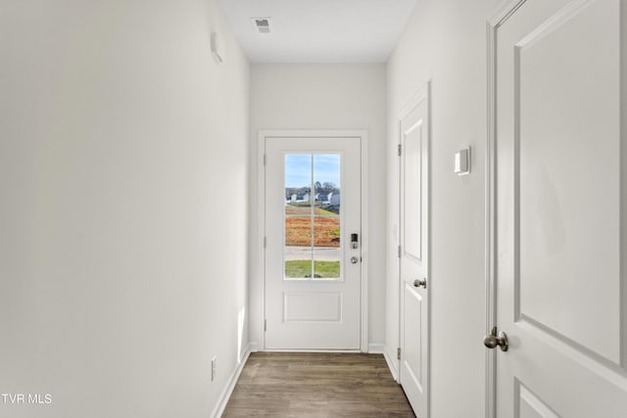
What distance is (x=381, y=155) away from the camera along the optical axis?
359 cm

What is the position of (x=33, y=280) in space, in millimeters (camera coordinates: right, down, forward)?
(-624, 160, 872)

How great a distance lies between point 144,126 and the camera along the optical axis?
4.75ft

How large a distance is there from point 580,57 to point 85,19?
50.4 inches

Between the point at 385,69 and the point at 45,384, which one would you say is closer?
the point at 45,384

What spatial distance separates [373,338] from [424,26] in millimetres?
2607

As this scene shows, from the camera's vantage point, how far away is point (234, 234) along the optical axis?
9.75ft

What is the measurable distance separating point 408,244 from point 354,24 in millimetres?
1635

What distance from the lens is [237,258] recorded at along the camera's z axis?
10.1 feet

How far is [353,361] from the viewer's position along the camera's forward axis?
337 centimetres

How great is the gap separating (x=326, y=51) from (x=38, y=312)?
9.84ft

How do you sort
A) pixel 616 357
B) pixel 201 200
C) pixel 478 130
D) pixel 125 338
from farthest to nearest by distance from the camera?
pixel 201 200 → pixel 478 130 → pixel 125 338 → pixel 616 357

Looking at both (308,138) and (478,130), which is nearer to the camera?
(478,130)

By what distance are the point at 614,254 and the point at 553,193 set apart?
26 cm

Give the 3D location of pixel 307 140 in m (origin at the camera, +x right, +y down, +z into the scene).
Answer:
(-0.06, -0.63, 3.60)

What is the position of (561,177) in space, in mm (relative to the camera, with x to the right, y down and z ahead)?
(647, -82, 1018)

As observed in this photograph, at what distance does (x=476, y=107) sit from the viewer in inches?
61.2

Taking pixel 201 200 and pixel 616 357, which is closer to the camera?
pixel 616 357

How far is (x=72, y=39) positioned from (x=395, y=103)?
8.40ft

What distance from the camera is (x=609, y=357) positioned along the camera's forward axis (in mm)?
851

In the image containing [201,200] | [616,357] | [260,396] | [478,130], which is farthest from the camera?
[260,396]

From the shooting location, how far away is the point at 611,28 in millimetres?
844

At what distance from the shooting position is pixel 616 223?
837mm
